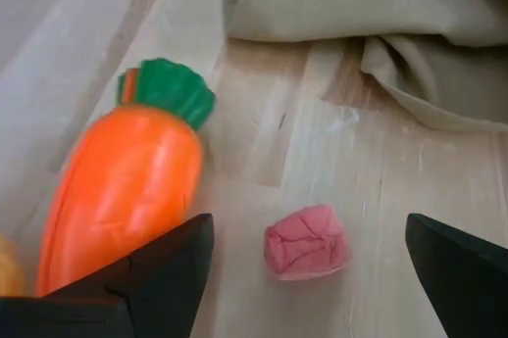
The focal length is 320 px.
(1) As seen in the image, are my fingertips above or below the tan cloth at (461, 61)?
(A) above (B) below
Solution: (B)
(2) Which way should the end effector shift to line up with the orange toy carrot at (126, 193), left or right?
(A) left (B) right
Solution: (A)
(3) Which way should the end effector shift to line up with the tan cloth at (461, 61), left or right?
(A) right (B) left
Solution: (A)
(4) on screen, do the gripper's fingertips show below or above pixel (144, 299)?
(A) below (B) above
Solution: (B)
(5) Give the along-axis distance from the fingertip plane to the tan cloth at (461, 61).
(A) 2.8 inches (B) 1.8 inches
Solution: (A)
